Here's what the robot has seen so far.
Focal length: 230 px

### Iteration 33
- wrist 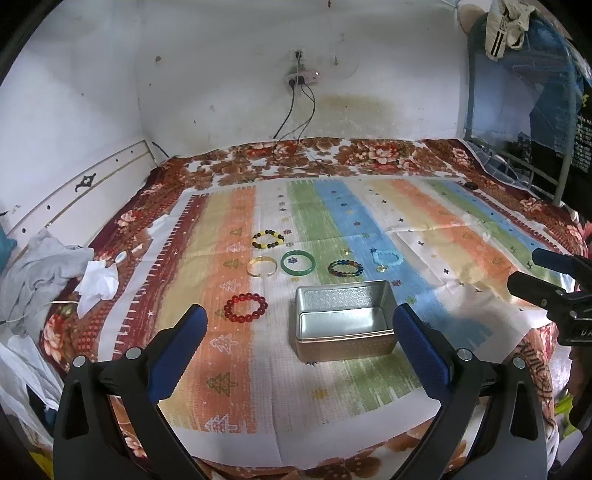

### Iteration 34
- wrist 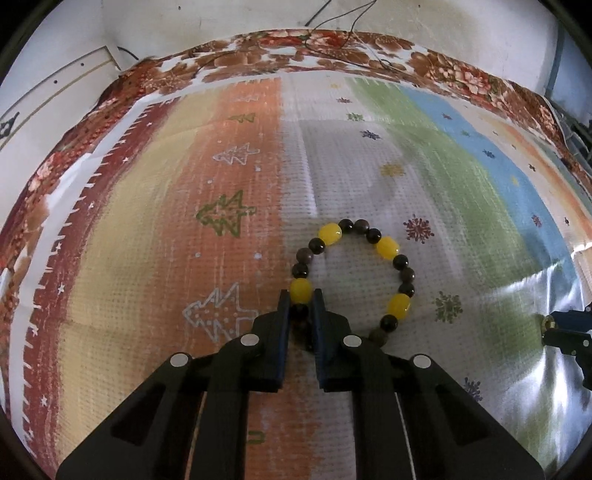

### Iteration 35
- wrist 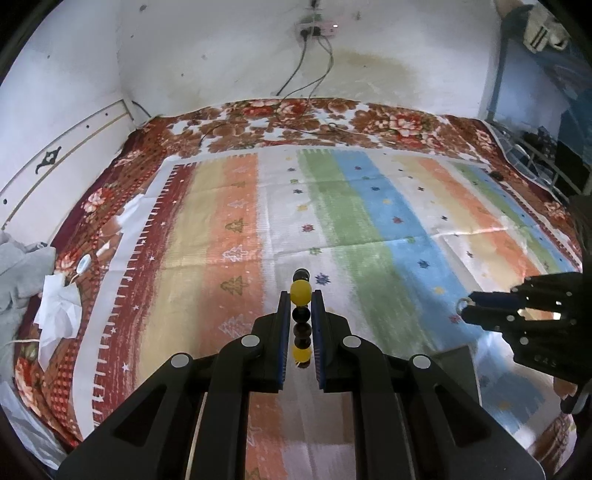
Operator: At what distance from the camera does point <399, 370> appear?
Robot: 0.063 metres
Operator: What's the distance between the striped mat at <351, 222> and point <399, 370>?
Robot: 0.392 metres
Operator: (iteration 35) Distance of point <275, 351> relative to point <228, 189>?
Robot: 0.494 metres
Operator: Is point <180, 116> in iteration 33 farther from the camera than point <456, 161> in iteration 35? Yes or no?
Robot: yes
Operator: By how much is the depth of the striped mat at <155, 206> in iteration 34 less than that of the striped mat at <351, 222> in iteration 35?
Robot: 0.284 metres
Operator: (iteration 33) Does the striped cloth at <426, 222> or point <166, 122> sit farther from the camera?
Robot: point <166, 122>
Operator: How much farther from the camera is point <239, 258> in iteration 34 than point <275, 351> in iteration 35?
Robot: 0.054 metres
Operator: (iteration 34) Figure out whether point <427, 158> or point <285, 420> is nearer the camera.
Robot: point <285, 420>
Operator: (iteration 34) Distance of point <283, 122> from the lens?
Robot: 0.224 metres
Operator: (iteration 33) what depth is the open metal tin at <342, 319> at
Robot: 0.353 metres
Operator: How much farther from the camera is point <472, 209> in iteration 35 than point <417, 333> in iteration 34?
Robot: 0.403 metres
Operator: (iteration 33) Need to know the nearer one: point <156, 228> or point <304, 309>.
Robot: point <304, 309>
